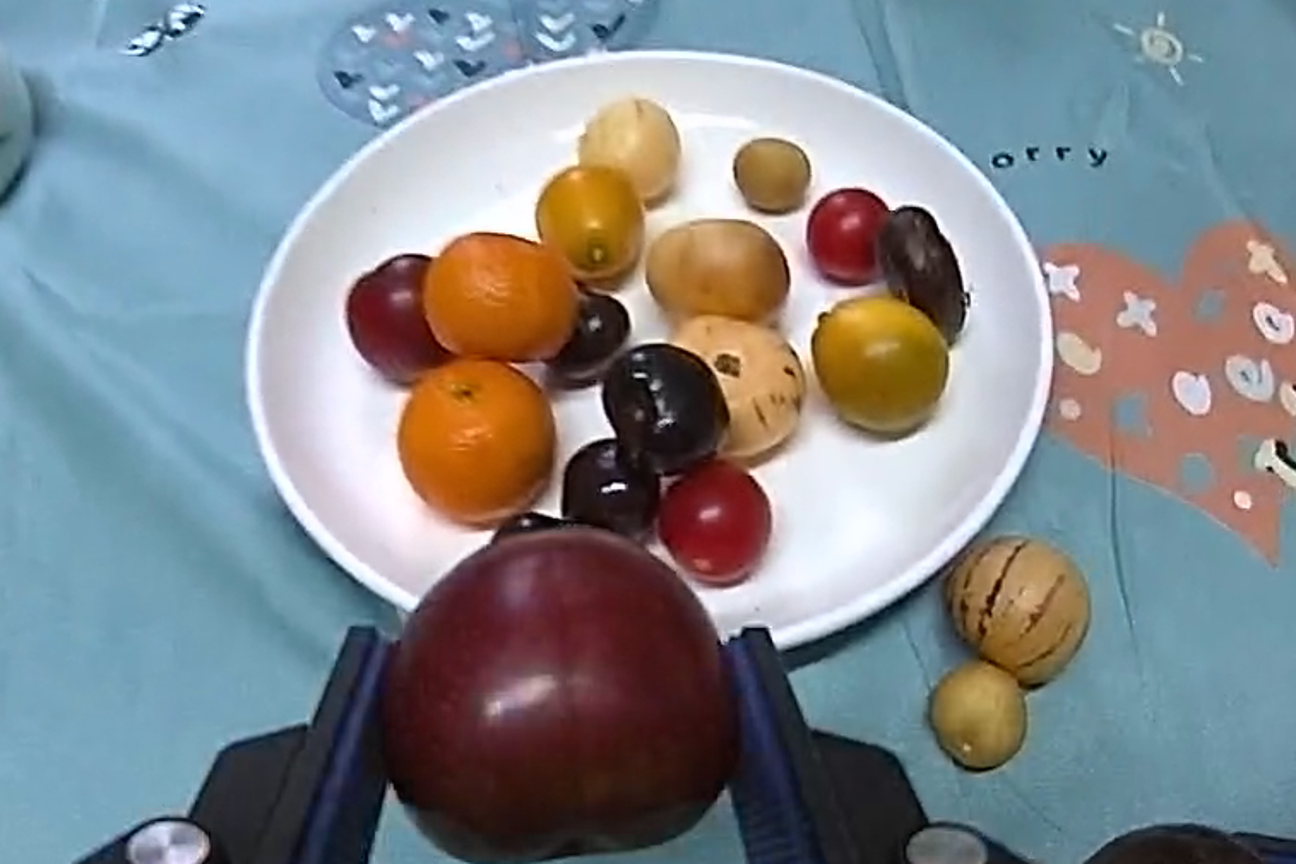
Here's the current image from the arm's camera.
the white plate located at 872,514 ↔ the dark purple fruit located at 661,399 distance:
7.7 centimetres
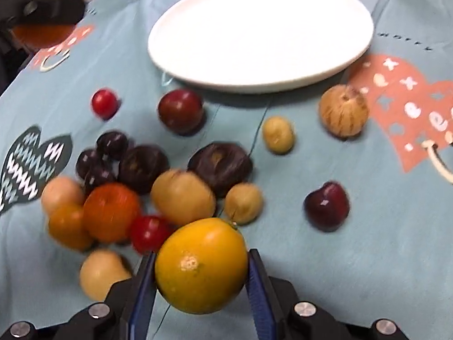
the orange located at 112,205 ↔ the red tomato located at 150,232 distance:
3.5 centimetres
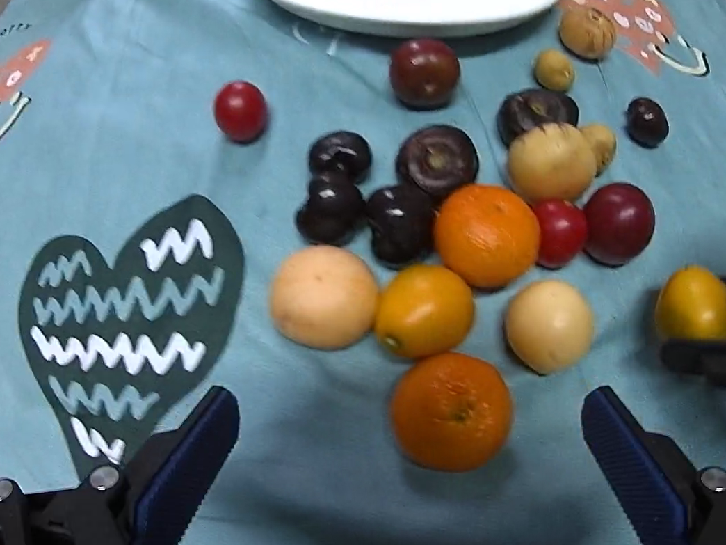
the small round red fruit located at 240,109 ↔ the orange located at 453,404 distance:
17.4 centimetres
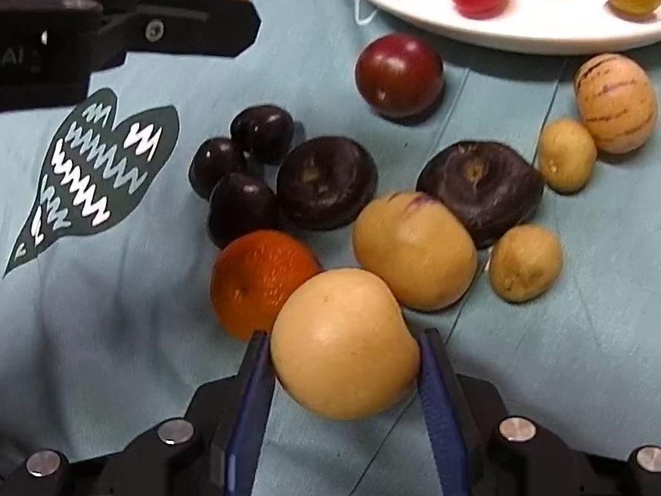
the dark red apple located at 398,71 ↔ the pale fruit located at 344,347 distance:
13.3 centimetres
